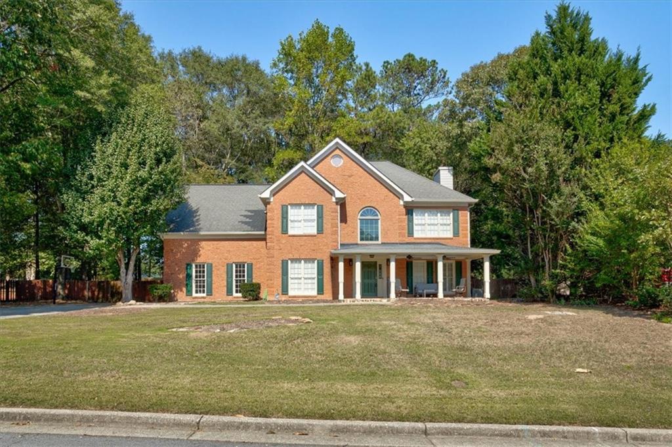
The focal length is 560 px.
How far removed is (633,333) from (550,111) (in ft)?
54.6

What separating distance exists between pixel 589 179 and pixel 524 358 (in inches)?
708

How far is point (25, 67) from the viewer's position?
22625 mm

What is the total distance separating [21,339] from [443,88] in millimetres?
47634

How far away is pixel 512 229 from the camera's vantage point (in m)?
30.7

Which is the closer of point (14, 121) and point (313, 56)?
point (14, 121)

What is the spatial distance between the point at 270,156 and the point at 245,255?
80.1ft

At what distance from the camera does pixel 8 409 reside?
710 cm

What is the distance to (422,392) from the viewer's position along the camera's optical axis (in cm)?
824

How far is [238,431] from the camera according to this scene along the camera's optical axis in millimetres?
6695

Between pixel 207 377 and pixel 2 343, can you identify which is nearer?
pixel 207 377

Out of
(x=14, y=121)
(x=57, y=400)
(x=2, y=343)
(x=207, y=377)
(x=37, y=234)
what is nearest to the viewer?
(x=57, y=400)

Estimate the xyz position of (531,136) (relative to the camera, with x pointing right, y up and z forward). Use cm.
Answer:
(915, 410, 2622)

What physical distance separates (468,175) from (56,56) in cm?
2736

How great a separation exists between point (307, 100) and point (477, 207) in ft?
54.8

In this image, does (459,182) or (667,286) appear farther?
(459,182)

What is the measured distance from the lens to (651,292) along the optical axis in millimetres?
21562

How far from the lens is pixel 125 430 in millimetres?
6750

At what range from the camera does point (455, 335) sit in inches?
527

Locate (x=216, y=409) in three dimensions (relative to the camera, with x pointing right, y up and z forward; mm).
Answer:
(-1532, -2380, 7160)

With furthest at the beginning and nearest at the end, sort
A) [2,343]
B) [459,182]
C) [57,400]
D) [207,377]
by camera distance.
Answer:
[459,182]
[2,343]
[207,377]
[57,400]

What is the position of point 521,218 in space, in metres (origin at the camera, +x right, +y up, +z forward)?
(9.56, 0.25, 28.86)

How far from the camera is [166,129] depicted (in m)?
28.5
